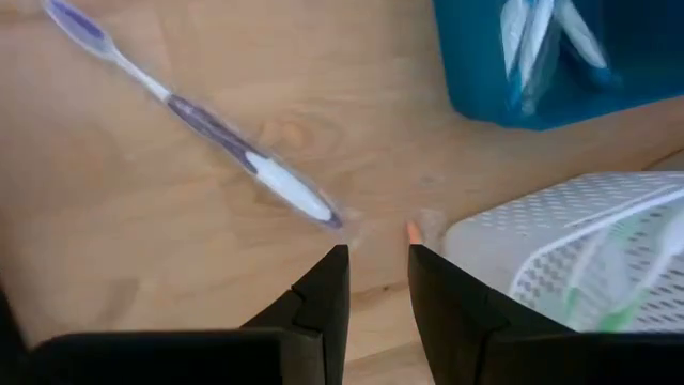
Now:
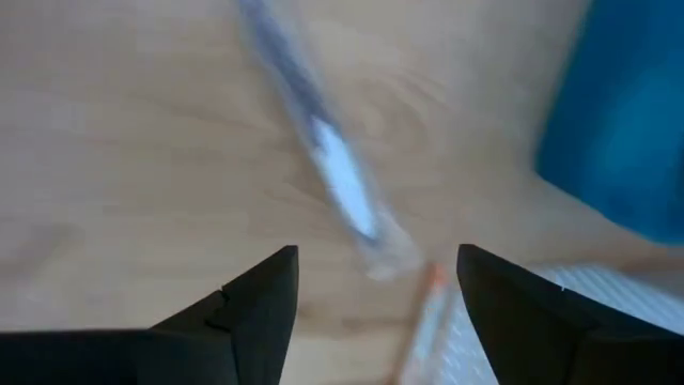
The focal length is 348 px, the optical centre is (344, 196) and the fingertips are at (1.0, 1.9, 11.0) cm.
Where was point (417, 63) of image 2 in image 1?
[311, 84]
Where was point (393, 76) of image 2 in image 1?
[296, 101]
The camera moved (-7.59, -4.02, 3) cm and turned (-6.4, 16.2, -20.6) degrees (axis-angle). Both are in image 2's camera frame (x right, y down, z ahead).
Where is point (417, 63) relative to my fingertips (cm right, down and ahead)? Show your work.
In image 1: (311, 84)
Lens distortion: small
With the camera's turn undone = (311, 84) rotated by (6.4, -16.2, 20.6) degrees = (259, 9)
Parallax in x = 259 - 417 = -158 px
Pixels from centre = 259 - 344 = -85 px
Depth = (focal length · move right - pixels from centre · move ahead) / parallax = (348 · (-7.59) - (-85) · 3) / (-158) = (-2641.32 - (-255)) / (-158) = -2386.32 / (-158) = 15.1 cm
Right of the camera = (x - centre x) · depth / focal length = (417 - 344) · 15.1 / 348 = 3.2 cm
Down from the camera = (y - centre y) · depth / focal length = (63 - 196) · 15.1 / 348 = -5.8 cm
Offset = (right, down, depth) - fingertips = (3.2, -5.8, 15.1) - (1.0, 1.9, 11.0) = (2.2, -7.7, 4.1) cm
Would closing now pinch that exact spot? no
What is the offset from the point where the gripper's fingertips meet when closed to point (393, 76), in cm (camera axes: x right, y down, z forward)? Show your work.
In image 1: (296, 101)
Lens distortion: small
With the camera's turn undone = (296, 101) rotated by (6.4, -16.2, 20.6) degrees = (236, 19)
Parallax in x = 236 - 393 = -157 px
Pixels from centre = 236 - 344 = -108 px
Depth = (focal length · move right - pixels from centre · move ahead) / parallax = (348 · (-7.59) - (-108) · 3) / (-157) = (-2641.32 - (-324)) / (-157) = -2317.32 / (-157) = 14.8 cm
Right of the camera = (x - centre x) · depth / focal length = (393 - 344) · 14.8 / 348 = 2.1 cm
Down from the camera = (y - centre y) · depth / focal length = (76 - 196) · 14.8 / 348 = -5.1 cm
Offset = (right, down, depth) - fingertips = (2.1, -5.1, 14.8) - (1.0, 1.9, 11.0) = (1.1, -7.0, 3.8) cm
Would closing now pinch that exact spot? no
